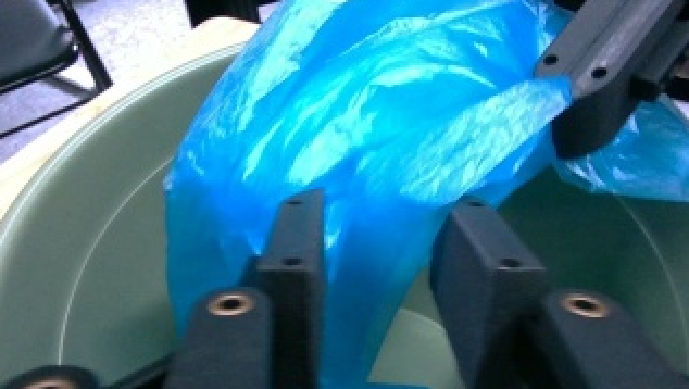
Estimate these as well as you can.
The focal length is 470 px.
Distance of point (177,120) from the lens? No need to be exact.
20 cm
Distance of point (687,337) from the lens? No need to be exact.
14 cm
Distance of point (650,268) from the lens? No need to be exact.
16 cm
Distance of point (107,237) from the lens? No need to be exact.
18 cm
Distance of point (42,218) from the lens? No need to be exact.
15 cm
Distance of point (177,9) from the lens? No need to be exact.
202 cm
